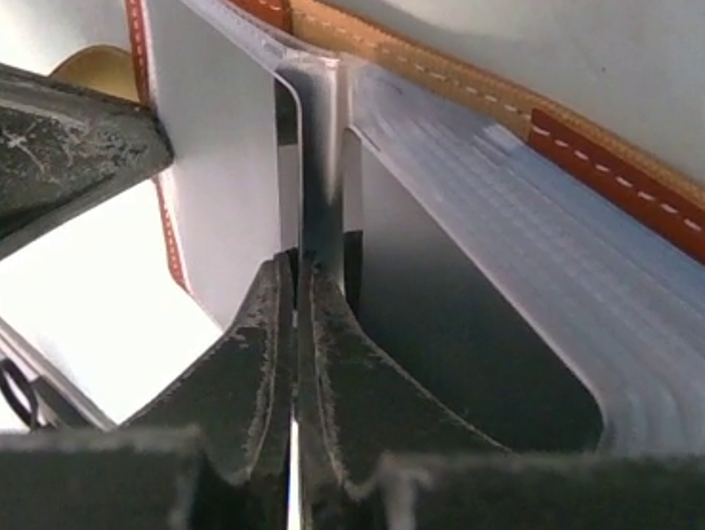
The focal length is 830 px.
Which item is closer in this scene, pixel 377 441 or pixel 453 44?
pixel 377 441

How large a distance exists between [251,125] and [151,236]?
4.12 inches

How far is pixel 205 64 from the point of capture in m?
0.145

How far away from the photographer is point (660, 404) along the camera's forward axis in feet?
0.254

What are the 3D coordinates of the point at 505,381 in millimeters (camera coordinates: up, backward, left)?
(-13, -99, -18)

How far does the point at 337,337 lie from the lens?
0.350 ft

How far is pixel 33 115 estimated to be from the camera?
16.7 cm

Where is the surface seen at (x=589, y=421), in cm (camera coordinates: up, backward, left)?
(-1.6, -8.8, -2.4)

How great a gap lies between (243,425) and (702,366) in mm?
43

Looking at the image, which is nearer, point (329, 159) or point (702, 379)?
point (702, 379)

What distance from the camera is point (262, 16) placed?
129 mm

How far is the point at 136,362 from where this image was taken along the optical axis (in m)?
0.322

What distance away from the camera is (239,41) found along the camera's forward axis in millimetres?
132

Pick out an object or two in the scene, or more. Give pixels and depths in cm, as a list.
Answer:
- sleeves (616, 266): 8.8 cm
- dark grey card (453, 305): 10.5 cm

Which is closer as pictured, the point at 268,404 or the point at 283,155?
the point at 268,404

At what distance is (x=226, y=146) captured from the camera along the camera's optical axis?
0.496 ft

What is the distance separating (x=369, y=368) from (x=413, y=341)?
0.020 m

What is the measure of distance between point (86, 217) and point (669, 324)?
0.233m
